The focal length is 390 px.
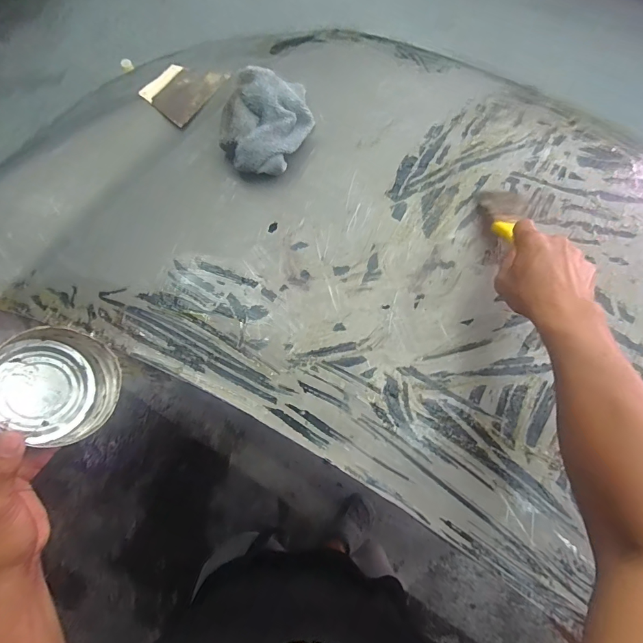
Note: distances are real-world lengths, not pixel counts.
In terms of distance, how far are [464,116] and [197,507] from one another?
52.57 inches

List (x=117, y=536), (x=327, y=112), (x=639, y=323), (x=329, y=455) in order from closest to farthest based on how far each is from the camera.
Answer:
(x=329, y=455) < (x=639, y=323) < (x=327, y=112) < (x=117, y=536)

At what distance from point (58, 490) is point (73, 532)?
14.2 centimetres

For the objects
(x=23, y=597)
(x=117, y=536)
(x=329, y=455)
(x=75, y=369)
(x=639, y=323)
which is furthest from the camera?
(x=117, y=536)

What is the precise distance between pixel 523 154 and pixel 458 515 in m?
0.53

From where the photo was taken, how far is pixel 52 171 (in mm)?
586

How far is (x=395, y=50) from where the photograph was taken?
2.264 feet

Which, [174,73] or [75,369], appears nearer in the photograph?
[75,369]

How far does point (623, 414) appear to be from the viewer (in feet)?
1.01

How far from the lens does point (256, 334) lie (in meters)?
0.50

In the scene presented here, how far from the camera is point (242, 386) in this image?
485 millimetres

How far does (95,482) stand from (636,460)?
146.0 centimetres

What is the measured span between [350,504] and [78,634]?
0.88 meters

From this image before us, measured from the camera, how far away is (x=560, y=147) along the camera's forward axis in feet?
1.99

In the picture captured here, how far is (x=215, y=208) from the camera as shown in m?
0.56

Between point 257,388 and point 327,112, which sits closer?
point 257,388

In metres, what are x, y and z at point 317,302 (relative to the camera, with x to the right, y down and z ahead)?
(-0.005, -0.025, 0.514)

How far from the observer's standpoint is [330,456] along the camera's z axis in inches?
18.09

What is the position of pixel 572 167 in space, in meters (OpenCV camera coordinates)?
(0.386, -0.237, 0.595)

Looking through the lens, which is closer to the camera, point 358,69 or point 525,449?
point 525,449

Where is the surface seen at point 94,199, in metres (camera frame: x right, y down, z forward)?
(-0.338, -0.182, 0.576)

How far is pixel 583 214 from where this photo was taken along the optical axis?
566 millimetres

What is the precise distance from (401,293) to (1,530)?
460 mm
